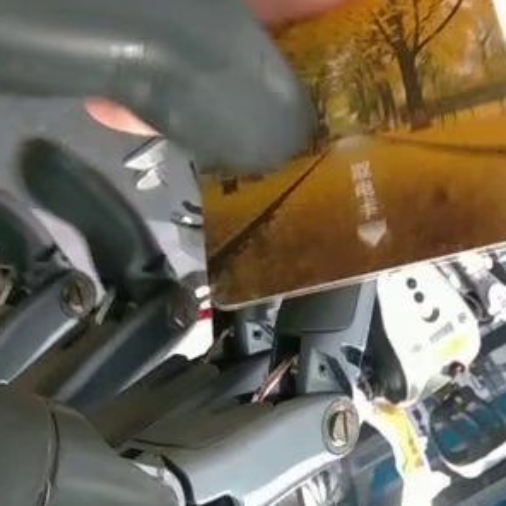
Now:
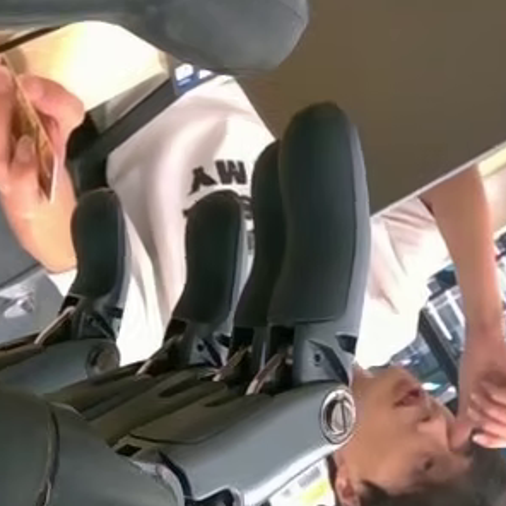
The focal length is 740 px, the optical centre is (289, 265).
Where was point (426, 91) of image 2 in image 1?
out of view
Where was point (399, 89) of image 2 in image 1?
out of view
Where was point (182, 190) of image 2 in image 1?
out of view
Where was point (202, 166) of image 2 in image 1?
out of view
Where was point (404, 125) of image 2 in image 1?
out of view
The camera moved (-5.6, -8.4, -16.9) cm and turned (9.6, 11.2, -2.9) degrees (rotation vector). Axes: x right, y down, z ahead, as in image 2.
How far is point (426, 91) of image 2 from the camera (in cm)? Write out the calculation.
Match in image 1: out of view, so can't triangulate
Depth: about 41.0 cm
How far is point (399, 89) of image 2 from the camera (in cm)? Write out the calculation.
Match in image 1: out of view, so can't triangulate
Depth: about 41.2 cm
